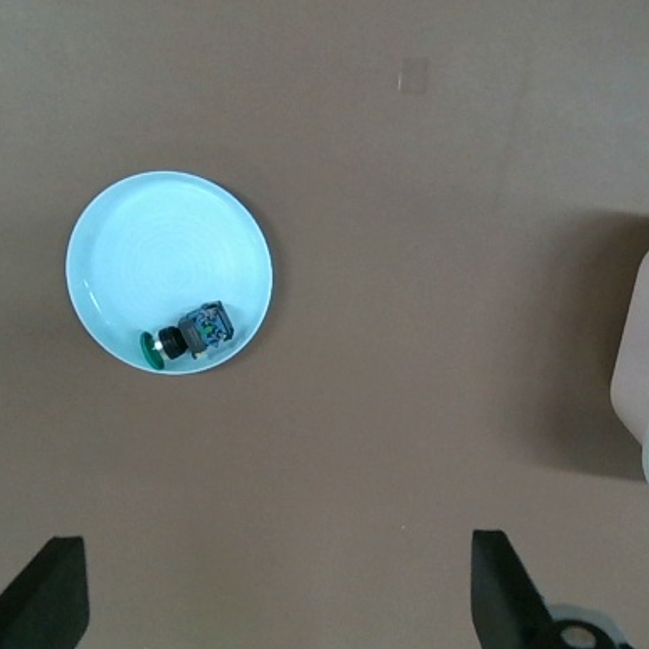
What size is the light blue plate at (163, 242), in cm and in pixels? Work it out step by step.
Real size ≈ 18.5 cm
Edge pixels: (66, 273), (271, 273)
Size in pixels = 271 − 66 = 205 px
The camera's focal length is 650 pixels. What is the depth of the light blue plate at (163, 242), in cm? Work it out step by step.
Distance from the camera = focal length × real size ÷ size in pixels = 650 × 18.5 ÷ 205 = 58.7 cm
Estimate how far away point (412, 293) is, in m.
0.602
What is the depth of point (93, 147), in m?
0.575
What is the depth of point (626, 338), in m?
0.583
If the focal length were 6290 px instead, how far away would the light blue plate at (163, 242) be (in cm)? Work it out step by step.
Distance from the camera = focal length × real size ÷ size in pixels = 6290 × 18.5 ÷ 205 = 567.6 cm
